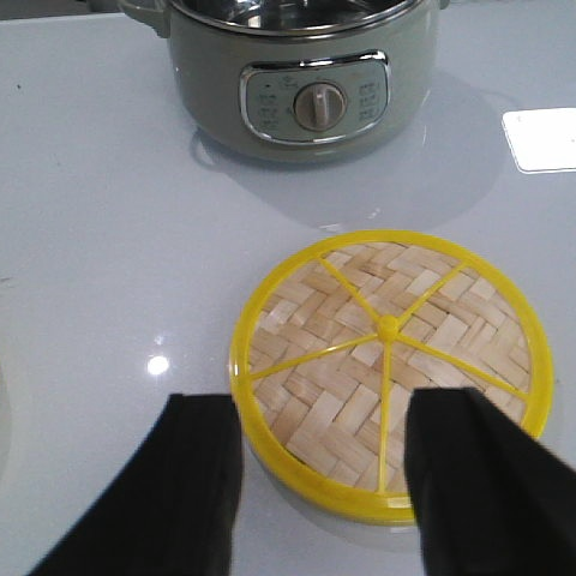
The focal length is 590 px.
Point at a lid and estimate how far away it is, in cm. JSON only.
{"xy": [371, 317], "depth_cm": 40.6}
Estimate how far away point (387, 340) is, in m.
0.392
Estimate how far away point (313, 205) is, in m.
0.525
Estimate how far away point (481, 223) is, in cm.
50.6
